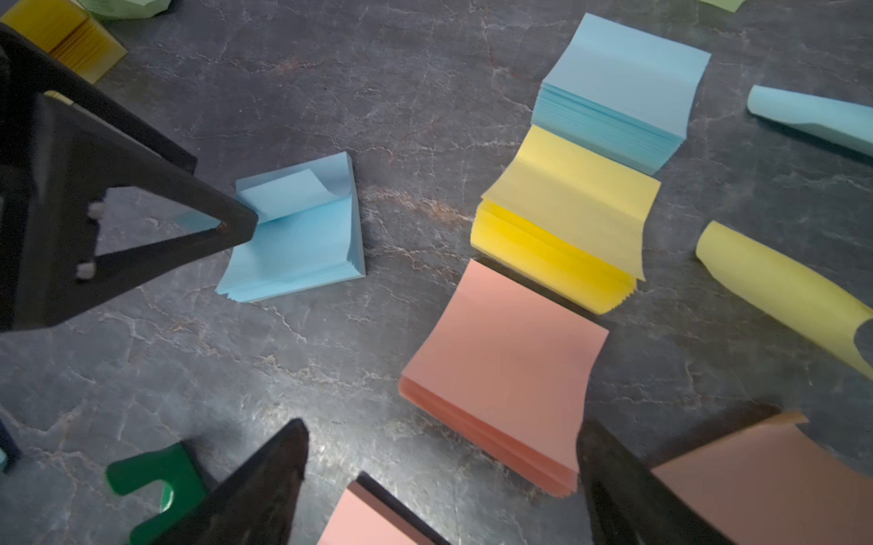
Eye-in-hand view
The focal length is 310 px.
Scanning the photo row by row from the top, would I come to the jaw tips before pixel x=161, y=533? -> Yes.
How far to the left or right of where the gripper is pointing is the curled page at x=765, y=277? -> Looks like 16.1 cm right.
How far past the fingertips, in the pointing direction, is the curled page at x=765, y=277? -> 7.1 cm along the approach axis.
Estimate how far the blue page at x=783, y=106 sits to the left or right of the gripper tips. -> 19.5 cm right.
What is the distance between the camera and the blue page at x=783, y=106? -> I'd estimate 17.4 cm.
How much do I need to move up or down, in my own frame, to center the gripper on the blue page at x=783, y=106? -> 8.5 cm up in the wrist view.
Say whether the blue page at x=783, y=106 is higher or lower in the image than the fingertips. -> In the image, the blue page at x=783, y=106 appears higher than the fingertips.
